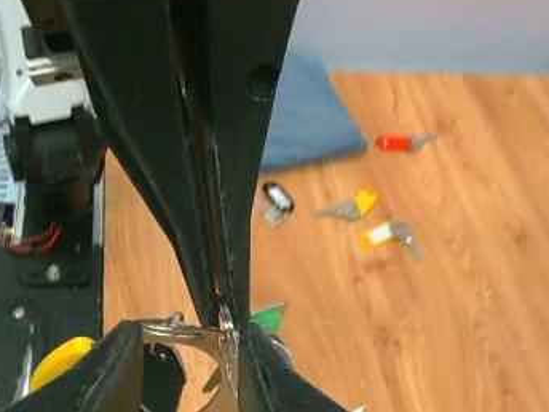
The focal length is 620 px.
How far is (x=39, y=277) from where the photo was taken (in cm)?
57.7

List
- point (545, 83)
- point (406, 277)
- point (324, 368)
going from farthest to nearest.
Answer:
point (545, 83)
point (406, 277)
point (324, 368)

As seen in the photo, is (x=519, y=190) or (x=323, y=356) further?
(x=519, y=190)

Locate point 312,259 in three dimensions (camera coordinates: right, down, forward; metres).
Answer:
(0.038, 0.057, 0.658)

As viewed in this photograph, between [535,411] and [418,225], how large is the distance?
227 millimetres

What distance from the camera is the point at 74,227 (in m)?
0.622

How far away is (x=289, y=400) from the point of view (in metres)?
0.094

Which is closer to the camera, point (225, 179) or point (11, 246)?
point (225, 179)

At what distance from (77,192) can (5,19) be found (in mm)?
184

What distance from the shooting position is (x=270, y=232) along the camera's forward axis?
67.2cm

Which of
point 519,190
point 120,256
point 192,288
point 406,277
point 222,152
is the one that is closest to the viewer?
point 222,152

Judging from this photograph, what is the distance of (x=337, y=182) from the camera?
29.05 inches

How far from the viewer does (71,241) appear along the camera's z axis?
61.0 centimetres

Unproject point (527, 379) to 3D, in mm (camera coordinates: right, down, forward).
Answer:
(242, 167, 606)

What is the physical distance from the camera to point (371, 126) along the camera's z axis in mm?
813

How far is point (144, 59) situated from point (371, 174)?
0.637 metres

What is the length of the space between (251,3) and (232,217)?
0.058 m

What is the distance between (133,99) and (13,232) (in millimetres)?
530

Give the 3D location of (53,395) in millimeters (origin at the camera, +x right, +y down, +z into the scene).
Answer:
(-35, 30, 92)

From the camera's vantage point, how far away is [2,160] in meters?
0.673

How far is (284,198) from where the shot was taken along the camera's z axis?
701 mm

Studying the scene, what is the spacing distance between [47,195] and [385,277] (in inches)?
13.88

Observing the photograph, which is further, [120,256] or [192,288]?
[120,256]
